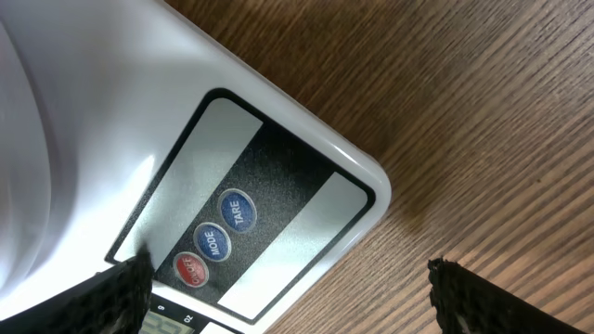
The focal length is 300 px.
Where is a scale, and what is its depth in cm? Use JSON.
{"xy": [200, 168], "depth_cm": 8.2}
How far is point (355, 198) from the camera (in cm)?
8.7
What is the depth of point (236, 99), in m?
0.074
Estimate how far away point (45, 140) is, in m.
0.077
